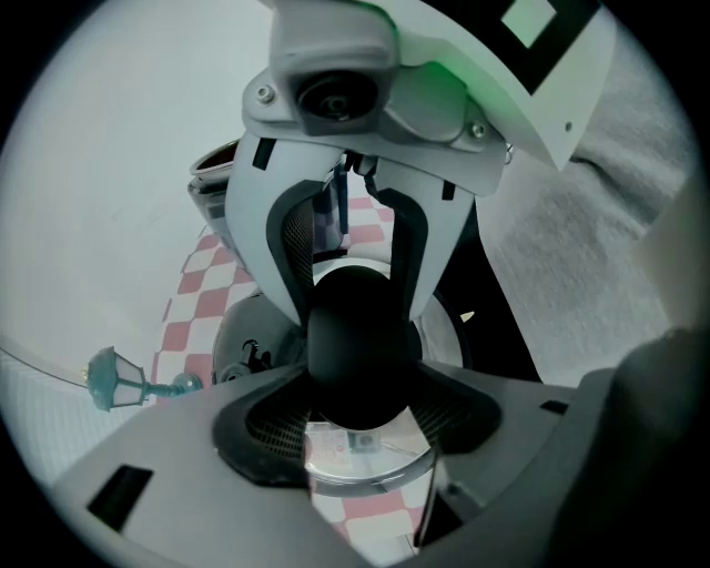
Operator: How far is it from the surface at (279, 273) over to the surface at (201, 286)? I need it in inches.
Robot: Roughly 14.5 in.
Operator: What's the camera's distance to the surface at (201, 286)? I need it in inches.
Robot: Roughly 11.9 in.
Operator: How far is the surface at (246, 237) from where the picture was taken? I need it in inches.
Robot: Roughly 3.3 in.
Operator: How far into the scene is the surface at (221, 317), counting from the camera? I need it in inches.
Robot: Roughly 10.6 in.
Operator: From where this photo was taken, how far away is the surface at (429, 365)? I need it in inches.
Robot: Roughly 3.1 in.
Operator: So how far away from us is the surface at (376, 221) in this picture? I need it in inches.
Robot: Roughly 16.9 in.
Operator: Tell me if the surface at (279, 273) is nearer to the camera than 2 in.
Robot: No.
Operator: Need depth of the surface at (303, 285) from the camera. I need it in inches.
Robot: Roughly 4.3 in.
